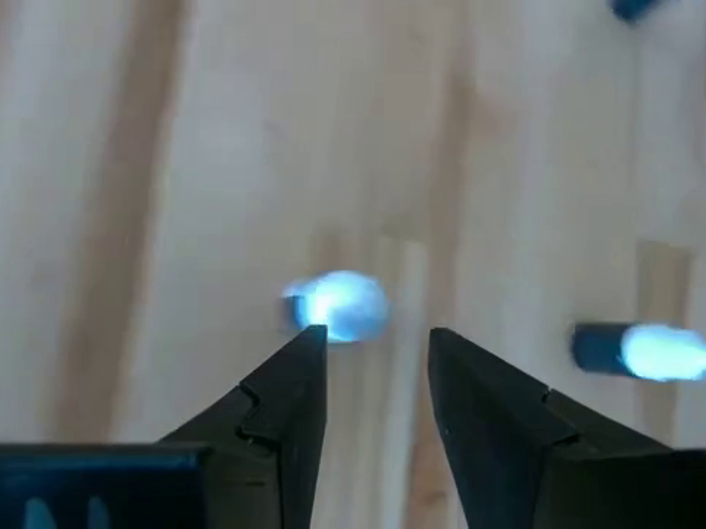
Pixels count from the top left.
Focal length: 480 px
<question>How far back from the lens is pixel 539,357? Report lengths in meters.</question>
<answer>~0.176 meters.</answer>
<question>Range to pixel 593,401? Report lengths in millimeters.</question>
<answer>~182 millimeters.</answer>
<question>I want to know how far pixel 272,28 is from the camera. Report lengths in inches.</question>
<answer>~6.1 inches.</answer>
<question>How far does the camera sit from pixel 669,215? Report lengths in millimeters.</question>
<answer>~206 millimeters.</answer>
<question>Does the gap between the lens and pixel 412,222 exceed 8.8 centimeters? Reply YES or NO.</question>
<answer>YES.</answer>
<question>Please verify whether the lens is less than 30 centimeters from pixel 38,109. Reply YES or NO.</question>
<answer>YES.</answer>
